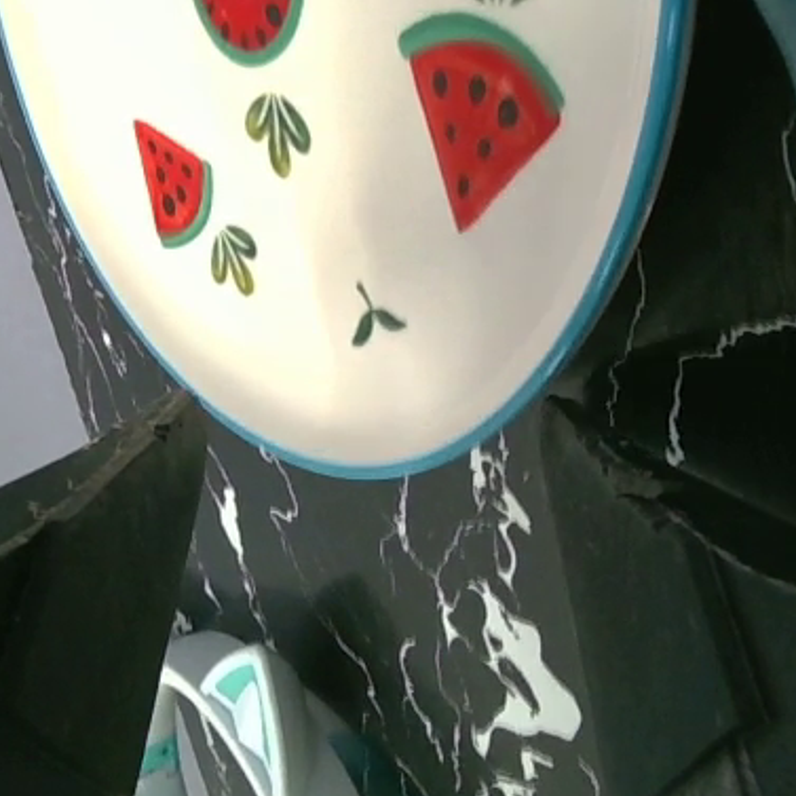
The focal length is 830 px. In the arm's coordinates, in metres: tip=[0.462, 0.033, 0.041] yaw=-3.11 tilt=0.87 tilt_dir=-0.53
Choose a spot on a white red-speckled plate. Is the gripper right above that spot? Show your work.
White red-speckled plate: pixel (345, 51)
Going straight down, the gripper lands at: (430, 384)
Offset right in the image: about -0.031 m
Offset up in the image: about 0.058 m
Image right, in the arm's axes = (cos(yaw), sin(yaw)) = (cos(-3.11), sin(-3.11)) = (-1.000, -0.032)
Image up, in the arm's axes = (-sin(yaw), cos(yaw)) = (0.032, -1.000)
Move = offset right * image right + offset up * image up = -0.031 * (-1.000, -0.032) + 0.058 * (0.032, -1.000) = (0.033, -0.057) m
Target = tip + move = (0.462, 0.033) + (0.033, -0.057) = (0.495, -0.024) m
Distance to move = sqrt(0.033^2 + (-0.057)^2) = 0.066 m
Lined up (within 0.02 m)? 0.066 >= 0.02, so no
